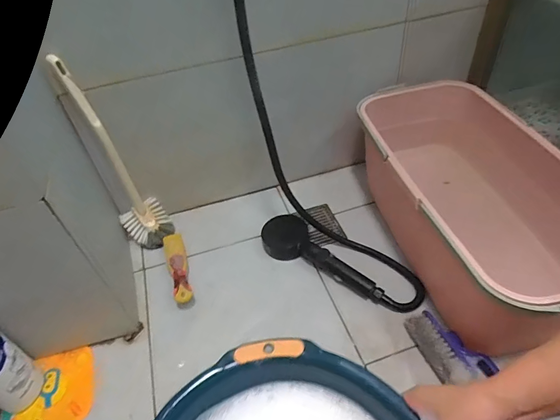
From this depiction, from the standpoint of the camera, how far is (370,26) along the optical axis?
70.6 cm

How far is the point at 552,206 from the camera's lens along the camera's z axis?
25.26 inches

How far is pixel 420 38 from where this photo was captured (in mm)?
752

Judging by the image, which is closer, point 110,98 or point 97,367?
point 97,367

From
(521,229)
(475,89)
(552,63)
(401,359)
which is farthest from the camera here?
(552,63)

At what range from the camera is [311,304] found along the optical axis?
0.652 m

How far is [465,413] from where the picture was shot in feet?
1.132

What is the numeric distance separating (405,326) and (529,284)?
0.213 m

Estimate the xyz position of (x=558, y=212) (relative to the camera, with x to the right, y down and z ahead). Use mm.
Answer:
(464, 5, 635)

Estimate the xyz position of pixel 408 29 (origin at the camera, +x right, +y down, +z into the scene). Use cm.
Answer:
(24.5, -34.5, 72.8)

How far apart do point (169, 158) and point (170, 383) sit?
43.1 cm

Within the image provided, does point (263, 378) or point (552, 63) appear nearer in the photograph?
point (263, 378)

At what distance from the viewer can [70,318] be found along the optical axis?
600mm

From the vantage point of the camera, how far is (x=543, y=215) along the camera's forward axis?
644 millimetres

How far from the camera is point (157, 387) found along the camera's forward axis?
1.824ft

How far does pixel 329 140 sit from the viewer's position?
2.802 feet

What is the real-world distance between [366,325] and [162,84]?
0.544 metres

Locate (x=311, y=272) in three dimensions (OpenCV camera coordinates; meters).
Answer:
(0.057, 0.112, 0.690)

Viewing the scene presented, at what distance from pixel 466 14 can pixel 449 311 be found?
0.556 m

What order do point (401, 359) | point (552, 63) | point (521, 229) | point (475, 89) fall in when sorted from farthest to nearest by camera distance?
1. point (552, 63)
2. point (475, 89)
3. point (521, 229)
4. point (401, 359)

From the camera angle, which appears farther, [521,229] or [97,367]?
[521,229]

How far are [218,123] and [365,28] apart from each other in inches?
12.80

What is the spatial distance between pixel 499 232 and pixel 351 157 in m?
0.351
